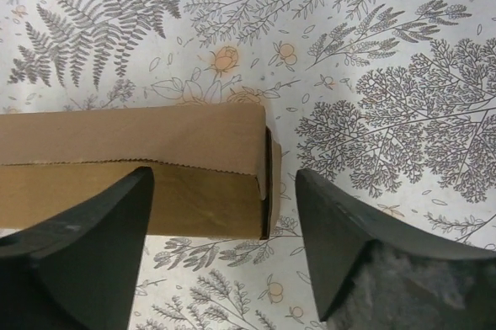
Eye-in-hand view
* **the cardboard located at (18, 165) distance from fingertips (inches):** 3.3
